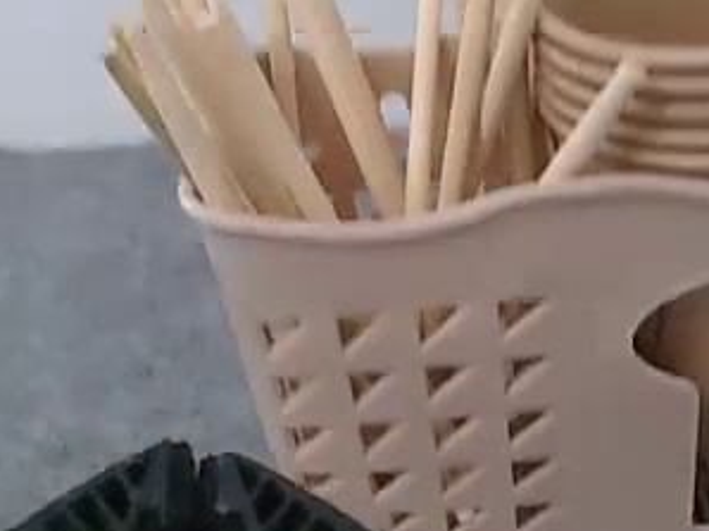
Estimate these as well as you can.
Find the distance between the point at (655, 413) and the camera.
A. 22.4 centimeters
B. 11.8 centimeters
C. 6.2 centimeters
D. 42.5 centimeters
A. 22.4 centimeters
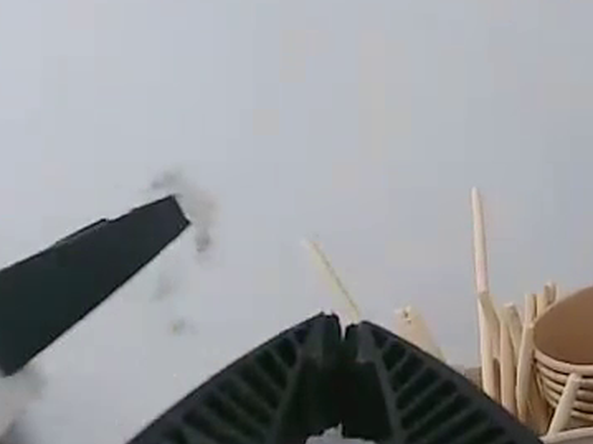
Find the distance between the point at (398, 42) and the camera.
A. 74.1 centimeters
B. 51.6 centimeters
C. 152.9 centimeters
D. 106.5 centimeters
B. 51.6 centimeters
